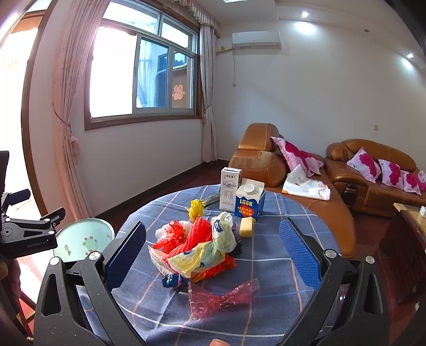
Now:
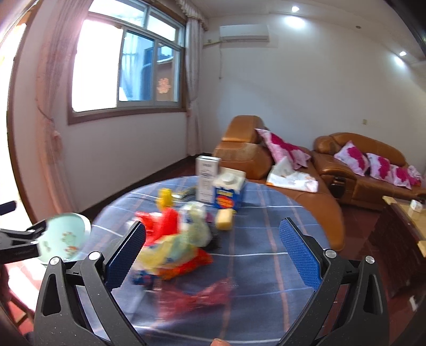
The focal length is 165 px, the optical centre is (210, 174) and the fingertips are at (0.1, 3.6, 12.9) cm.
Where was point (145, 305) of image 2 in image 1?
[176, 306]
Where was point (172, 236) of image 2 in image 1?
[203, 243]
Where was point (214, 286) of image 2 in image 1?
[238, 288]
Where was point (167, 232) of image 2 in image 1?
[197, 239]
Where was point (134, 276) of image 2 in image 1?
[165, 279]
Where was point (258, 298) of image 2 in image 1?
[276, 298]
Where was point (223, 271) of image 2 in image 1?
[246, 274]
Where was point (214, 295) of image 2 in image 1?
[238, 296]
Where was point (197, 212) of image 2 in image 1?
[225, 221]
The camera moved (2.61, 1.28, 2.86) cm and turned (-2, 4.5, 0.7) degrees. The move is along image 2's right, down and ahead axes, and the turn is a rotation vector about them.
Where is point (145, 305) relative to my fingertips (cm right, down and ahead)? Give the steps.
In image 1: (176, 306)
Lens distortion: too large to triangulate
Depth ≈ 16.8 cm
Right of the camera ≈ -9.6 cm
Down from the camera ≈ 19.2 cm
Offset = (right, down, depth) - fingertips = (-9.6, 19.2, 16.8) - (0.1, 3.6, 12.9) = (-9.7, 15.6, 3.9) cm
Between the fingers? no
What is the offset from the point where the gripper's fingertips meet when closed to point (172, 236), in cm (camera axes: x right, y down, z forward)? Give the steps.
In image 1: (203, 243)
Lens distortion: too large to triangulate
Depth ≈ 21.5 cm
Right of the camera ≈ -5.4 cm
Down from the camera ≈ 8.7 cm
Offset = (right, down, depth) - fingertips = (-5.4, 8.7, 21.5) - (0.1, 3.6, 12.9) = (-5.5, 5.1, 8.6) cm
Between the fingers? no
